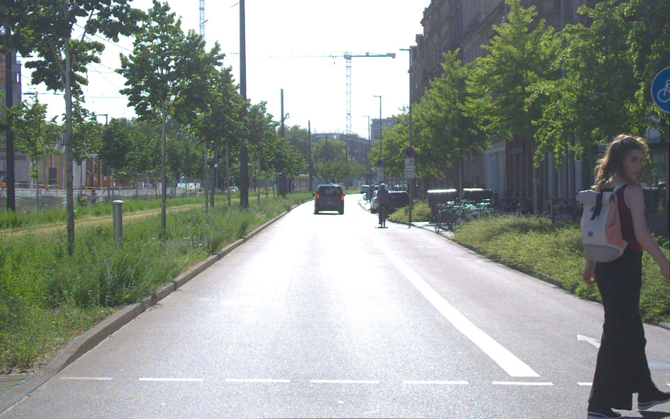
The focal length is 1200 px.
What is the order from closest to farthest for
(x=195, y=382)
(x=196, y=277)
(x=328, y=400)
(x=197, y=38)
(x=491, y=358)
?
(x=328, y=400), (x=195, y=382), (x=491, y=358), (x=196, y=277), (x=197, y=38)

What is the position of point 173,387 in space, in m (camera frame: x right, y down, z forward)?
(-1.23, 1.40, 9.28)

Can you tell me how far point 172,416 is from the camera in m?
8.07

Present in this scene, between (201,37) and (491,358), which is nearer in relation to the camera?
(491,358)

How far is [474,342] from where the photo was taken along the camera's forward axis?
12.3 m

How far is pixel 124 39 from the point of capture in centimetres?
1617

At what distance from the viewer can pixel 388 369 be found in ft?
34.3

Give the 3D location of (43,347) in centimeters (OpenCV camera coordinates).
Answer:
(-249, 122, 1030)

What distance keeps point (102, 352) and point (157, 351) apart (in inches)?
19.9

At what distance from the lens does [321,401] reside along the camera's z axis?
8659mm

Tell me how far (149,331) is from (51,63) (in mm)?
5708

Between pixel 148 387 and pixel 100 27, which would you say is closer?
pixel 148 387

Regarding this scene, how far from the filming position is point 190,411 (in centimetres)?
827

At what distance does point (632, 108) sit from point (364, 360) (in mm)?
15972

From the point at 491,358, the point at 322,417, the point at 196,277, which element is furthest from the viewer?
the point at 196,277

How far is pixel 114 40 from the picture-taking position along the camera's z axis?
52.3 feet

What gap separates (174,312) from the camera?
14732mm

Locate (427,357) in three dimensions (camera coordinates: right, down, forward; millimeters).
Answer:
(878, 1400, 11074)

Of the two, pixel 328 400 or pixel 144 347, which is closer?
pixel 328 400

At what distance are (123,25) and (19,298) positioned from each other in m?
4.97

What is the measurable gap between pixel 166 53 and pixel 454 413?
19.3 metres

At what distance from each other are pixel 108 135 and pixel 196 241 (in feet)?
139

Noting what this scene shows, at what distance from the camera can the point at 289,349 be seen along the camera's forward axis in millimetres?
11567
